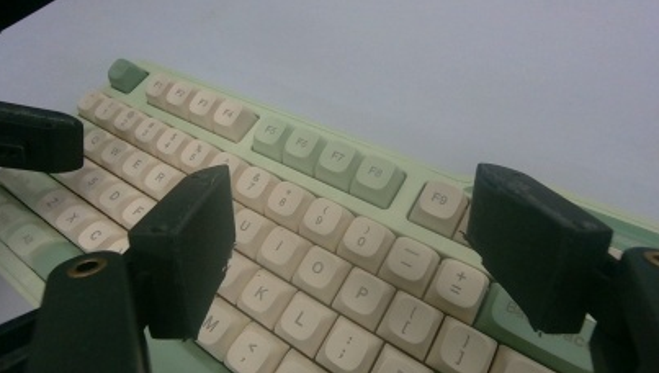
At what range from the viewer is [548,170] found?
0.184 meters

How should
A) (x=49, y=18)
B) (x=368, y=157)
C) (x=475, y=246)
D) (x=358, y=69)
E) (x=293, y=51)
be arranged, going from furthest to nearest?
1. (x=49, y=18)
2. (x=293, y=51)
3. (x=358, y=69)
4. (x=368, y=157)
5. (x=475, y=246)

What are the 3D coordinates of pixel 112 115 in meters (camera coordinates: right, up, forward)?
(-0.124, 0.041, 0.201)

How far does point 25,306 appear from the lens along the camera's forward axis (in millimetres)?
176

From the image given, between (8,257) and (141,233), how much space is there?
15.6 cm

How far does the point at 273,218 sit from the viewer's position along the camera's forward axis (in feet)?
0.502

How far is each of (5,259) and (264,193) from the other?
131mm

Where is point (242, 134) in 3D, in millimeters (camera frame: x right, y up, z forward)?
(-45, 27, 184)

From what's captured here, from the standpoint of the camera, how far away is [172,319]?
0.071 m

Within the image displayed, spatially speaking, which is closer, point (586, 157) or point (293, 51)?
point (586, 157)

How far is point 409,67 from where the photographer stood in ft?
0.799

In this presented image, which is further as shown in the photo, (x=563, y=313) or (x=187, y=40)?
(x=187, y=40)

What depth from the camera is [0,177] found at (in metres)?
0.188

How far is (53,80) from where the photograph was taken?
294 millimetres

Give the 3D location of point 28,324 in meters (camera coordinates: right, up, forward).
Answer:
(-0.053, -0.024, 0.062)

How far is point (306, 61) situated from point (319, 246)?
0.550 feet

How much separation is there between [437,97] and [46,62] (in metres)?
0.335

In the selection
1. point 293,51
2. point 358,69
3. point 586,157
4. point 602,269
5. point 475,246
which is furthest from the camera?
point 293,51

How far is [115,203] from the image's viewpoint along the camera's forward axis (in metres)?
0.169

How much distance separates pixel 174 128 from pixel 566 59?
24.5 centimetres

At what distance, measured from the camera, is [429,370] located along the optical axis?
113 mm

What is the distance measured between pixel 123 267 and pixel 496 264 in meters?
0.083

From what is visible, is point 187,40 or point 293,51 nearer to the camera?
point 293,51
